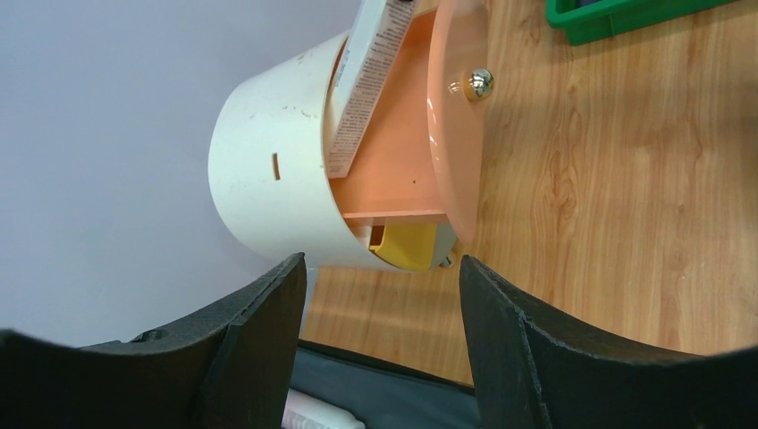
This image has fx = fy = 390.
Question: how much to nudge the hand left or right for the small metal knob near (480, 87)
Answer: Just about 0.067 metres right.

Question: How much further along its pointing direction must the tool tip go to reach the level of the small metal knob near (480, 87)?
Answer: Roughly 0.159 metres ahead of the tips.

